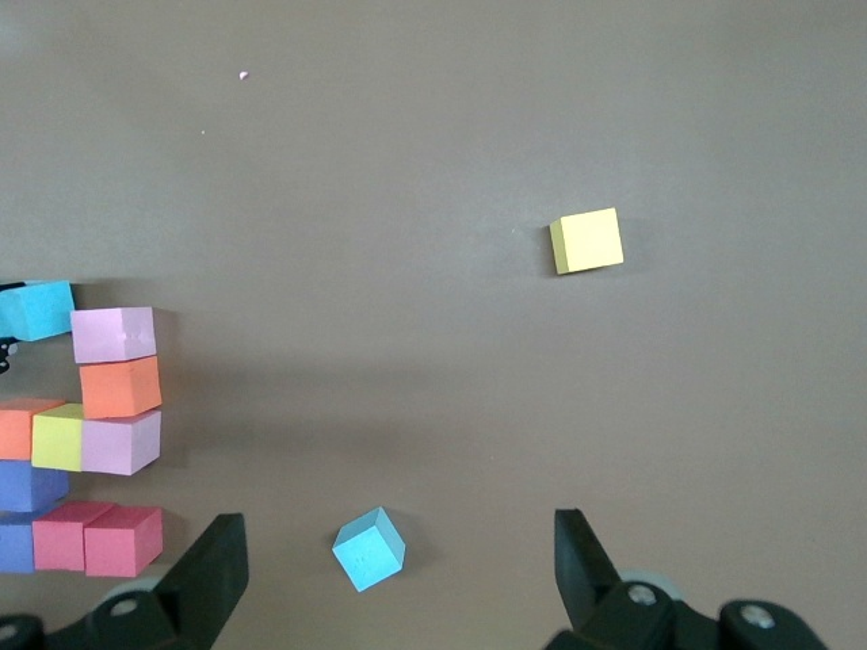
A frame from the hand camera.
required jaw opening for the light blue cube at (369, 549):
7.3 centimeters.
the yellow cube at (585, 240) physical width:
7.2 centimeters.
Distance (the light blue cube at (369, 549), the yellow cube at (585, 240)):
41.9 centimeters.
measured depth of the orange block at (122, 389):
58.7 centimeters.
